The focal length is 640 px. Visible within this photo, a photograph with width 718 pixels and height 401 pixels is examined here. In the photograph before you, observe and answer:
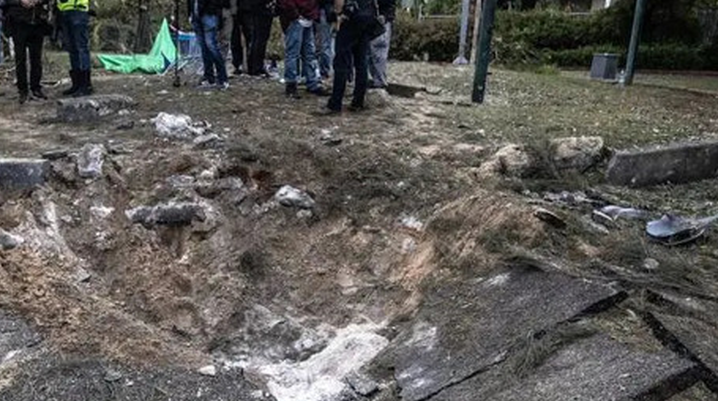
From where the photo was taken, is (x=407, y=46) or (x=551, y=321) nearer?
(x=551, y=321)

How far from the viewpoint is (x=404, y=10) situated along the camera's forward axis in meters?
23.8

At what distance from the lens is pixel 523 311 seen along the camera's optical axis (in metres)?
3.41

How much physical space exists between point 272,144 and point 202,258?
140 centimetres

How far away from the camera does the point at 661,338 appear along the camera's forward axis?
9.90 feet

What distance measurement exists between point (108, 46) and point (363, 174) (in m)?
19.3

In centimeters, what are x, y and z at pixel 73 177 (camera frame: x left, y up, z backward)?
(222, 18, -468)

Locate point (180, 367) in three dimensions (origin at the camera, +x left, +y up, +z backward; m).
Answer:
(0.92, -0.85, -3.17)

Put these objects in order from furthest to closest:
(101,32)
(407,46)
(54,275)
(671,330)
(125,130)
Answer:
1. (101,32)
2. (407,46)
3. (125,130)
4. (54,275)
5. (671,330)

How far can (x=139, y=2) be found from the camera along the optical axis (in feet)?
52.5

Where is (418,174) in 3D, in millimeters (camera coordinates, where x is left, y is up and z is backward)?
(-409, 201, -5083)

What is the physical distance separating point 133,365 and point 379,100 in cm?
499

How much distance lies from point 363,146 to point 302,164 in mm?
629

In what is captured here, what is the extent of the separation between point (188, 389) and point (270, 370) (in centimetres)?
72

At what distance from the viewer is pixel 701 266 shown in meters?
4.09

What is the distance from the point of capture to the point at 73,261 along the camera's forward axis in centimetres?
418

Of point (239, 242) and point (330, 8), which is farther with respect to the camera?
point (330, 8)

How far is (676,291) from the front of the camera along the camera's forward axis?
3611mm

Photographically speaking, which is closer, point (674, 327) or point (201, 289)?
point (674, 327)

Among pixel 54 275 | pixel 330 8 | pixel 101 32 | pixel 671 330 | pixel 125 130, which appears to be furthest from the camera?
pixel 101 32

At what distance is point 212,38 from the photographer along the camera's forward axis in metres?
7.87

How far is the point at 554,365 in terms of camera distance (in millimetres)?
2886

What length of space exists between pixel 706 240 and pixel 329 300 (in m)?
2.44
